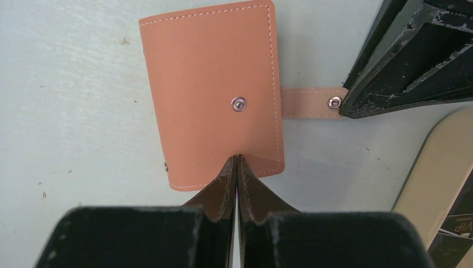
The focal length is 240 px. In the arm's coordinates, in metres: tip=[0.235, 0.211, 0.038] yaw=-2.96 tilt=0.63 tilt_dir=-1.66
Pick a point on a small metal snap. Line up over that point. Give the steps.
Small metal snap: at (239, 101)
Spot straight below the gripper: (228, 146)
Error right in the picture ~ 0.001 m
Error up in the picture ~ 0.037 m
Picture right, in the arm's axes = (cos(yaw), sin(yaw)) = (cos(-2.96), sin(-2.96)) = (-0.984, -0.181)
Picture up, in the arm's axes = (-sin(yaw), cos(yaw)) = (0.181, -0.984)
Move = error right * picture right + error up * picture up = 0.001 * (-0.984, -0.181) + 0.037 * (0.181, -0.984) = (0.006, -0.037) m
New position = tip + move = (0.235, 0.211) + (0.006, -0.037) = (0.241, 0.174) m
Distance to move = sqrt(0.006**2 + (-0.037)**2) = 0.037 m
Lined up to begin with (within 0.02 m)? 0.037 >= 0.02, so no
